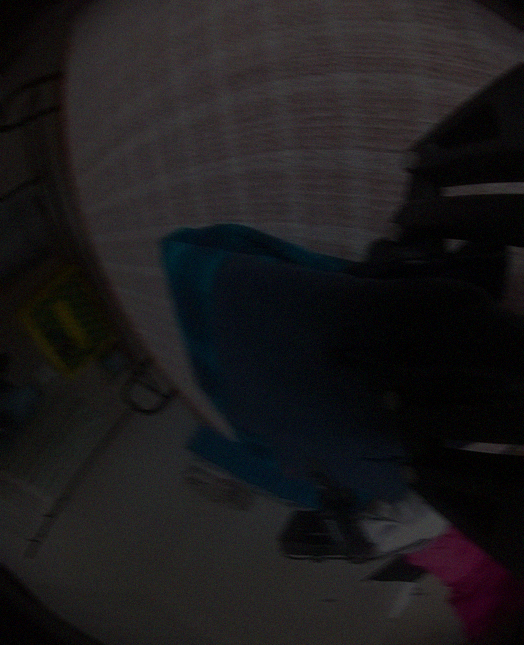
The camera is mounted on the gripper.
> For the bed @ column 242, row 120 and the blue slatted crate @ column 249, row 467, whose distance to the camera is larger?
The blue slatted crate.
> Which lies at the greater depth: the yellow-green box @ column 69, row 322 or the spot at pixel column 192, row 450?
The spot at pixel column 192, row 450.
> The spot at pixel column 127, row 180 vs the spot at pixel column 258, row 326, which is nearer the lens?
The spot at pixel column 258, row 326.
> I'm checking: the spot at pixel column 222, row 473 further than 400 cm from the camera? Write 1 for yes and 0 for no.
0
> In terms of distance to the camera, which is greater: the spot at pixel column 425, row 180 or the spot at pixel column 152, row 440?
The spot at pixel column 152, row 440.
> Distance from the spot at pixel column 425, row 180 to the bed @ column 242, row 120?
13 cm.
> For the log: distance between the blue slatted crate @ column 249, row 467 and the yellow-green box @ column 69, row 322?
171 cm.
